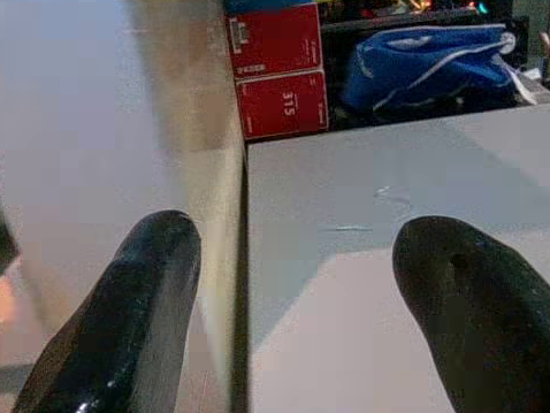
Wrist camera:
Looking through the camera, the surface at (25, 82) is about 183 mm away.
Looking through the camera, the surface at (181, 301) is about 88 mm away.
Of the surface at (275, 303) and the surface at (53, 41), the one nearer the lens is the surface at (53, 41).
